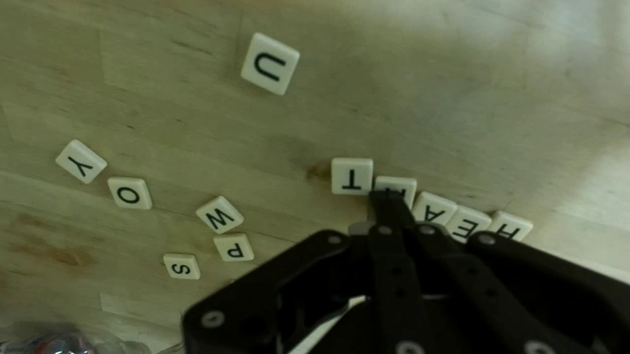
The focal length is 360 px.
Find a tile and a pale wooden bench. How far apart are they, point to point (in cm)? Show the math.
Tile: at (434, 207), depth ≈ 17.2 cm
Pale wooden bench: at (162, 103), depth ≈ 16.0 cm
Difference across the image ≈ 13.3 cm
Depth difference = 17.2 - 16.0 = 1.2 cm
Straight-line distance = √(difference across the image² + depth difference²) = √(13.3² + 1.2²) = 13.4 cm
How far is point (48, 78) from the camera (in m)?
0.16
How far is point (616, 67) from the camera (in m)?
0.13
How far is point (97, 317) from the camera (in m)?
0.27
